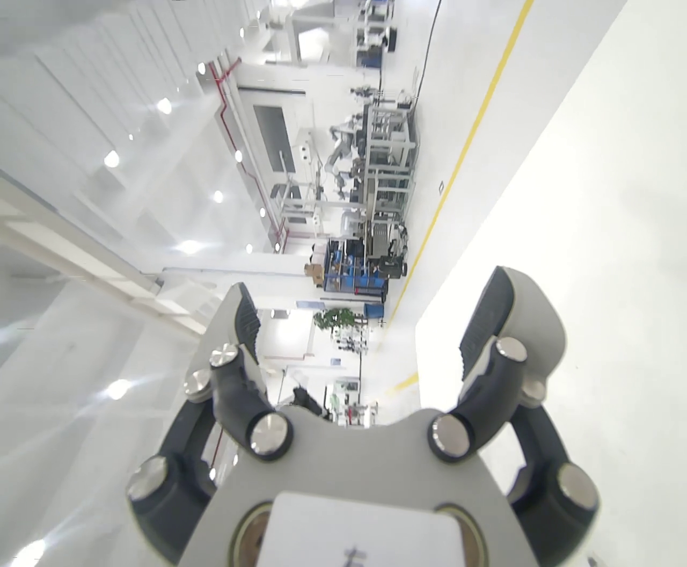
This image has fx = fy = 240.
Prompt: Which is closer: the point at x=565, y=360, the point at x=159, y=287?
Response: The point at x=565, y=360.

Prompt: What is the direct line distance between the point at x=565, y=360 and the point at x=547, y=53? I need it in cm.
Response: 173 cm.

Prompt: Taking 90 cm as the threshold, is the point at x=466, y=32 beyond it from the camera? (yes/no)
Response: Yes.

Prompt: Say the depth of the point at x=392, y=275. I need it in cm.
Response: 445 cm.

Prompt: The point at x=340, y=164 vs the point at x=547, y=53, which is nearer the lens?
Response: The point at x=547, y=53.

